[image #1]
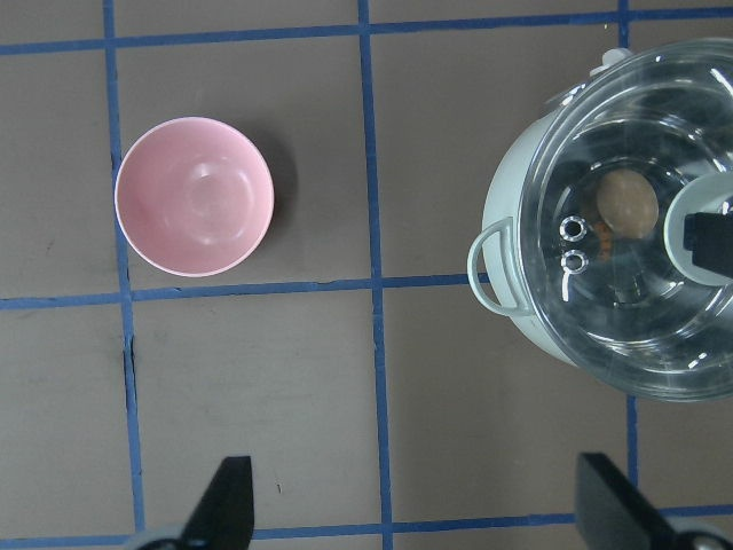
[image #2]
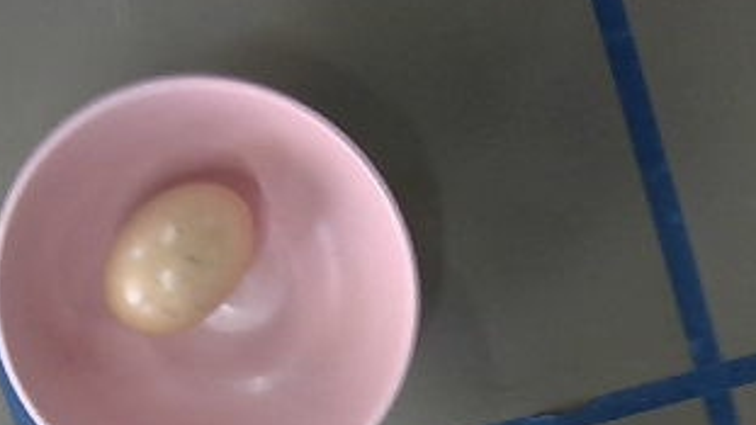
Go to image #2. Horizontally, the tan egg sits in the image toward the left.
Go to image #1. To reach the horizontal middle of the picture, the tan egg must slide left.
